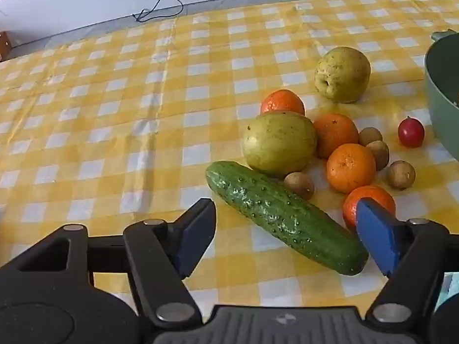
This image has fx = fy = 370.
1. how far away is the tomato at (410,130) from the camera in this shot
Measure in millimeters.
about 355 millimeters
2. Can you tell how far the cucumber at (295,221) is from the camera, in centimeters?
about 26.8 centimeters
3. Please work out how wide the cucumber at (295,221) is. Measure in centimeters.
about 3.6 centimeters
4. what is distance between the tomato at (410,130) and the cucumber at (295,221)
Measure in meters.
about 0.161 meters
